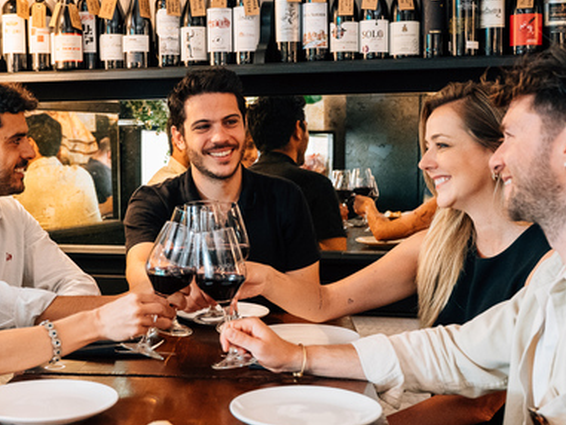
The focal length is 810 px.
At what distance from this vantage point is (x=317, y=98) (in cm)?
319

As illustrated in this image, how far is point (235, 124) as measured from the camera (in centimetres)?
251

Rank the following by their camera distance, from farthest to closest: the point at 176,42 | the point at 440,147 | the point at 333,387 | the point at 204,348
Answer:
the point at 176,42 > the point at 440,147 > the point at 204,348 > the point at 333,387

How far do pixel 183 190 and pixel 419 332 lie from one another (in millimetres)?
1103

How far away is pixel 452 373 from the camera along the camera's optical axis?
158 cm

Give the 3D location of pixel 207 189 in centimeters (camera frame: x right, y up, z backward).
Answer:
(-24, 7, -252)

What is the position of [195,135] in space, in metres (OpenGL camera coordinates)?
(-0.27, 0.24, -2.49)

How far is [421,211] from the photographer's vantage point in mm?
3120

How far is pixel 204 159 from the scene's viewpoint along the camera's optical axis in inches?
97.7

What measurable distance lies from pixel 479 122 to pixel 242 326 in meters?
0.87

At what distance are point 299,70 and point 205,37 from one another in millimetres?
396

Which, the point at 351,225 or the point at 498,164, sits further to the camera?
the point at 351,225

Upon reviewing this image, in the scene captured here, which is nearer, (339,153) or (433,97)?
(433,97)

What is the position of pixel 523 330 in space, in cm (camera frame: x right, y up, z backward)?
(42, -21, -148)

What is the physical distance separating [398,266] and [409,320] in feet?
2.99

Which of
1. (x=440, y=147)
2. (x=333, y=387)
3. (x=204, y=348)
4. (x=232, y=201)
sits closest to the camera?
(x=333, y=387)

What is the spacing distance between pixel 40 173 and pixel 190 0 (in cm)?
99

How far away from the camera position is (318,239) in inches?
124

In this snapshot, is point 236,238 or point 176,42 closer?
point 236,238

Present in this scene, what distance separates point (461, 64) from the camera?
9.37 feet

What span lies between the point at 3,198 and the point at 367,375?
4.35ft

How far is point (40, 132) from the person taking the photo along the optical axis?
3.37 m

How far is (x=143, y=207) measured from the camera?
2.43m
